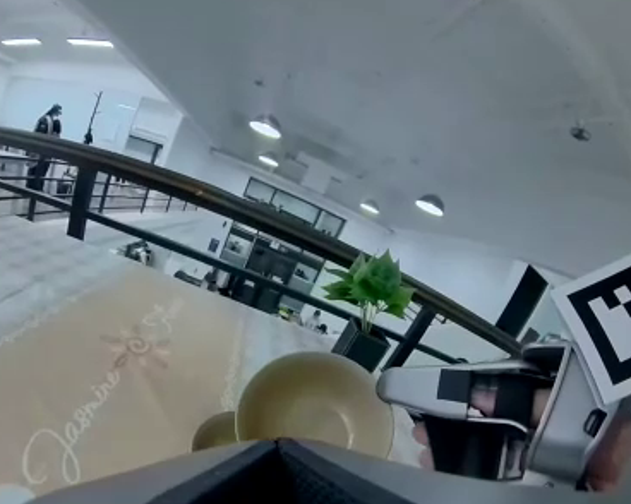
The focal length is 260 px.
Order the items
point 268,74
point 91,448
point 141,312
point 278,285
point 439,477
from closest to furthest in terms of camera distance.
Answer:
point 439,477
point 91,448
point 141,312
point 278,285
point 268,74

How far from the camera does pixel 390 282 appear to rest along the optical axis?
0.489 metres

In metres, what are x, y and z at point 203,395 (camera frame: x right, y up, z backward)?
(-0.154, -0.195, -0.298)

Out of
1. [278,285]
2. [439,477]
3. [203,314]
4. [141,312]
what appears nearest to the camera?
[439,477]

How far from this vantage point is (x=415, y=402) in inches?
5.81

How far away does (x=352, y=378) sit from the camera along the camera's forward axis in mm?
190

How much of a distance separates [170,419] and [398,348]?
0.982m

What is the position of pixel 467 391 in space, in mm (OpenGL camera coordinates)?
(91, -76, -128)

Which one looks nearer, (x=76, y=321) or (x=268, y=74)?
(x=76, y=321)

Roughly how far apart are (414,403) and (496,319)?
530.8 centimetres

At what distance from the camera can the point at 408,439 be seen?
16.47 inches

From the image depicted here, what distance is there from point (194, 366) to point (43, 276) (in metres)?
0.363

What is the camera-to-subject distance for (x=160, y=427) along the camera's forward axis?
0.695ft

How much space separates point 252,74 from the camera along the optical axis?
3954mm

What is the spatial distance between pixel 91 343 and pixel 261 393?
0.972 feet

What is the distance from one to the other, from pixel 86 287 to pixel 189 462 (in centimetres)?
51.7

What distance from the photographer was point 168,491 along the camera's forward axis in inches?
1.74

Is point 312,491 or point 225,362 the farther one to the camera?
point 225,362

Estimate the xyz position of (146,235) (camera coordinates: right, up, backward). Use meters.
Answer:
(-0.580, 0.079, -0.798)

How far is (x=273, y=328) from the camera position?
24.61 inches

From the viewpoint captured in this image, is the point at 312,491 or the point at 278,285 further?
the point at 278,285

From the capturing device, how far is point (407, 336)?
103.3 cm

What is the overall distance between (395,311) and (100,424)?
49.6 cm
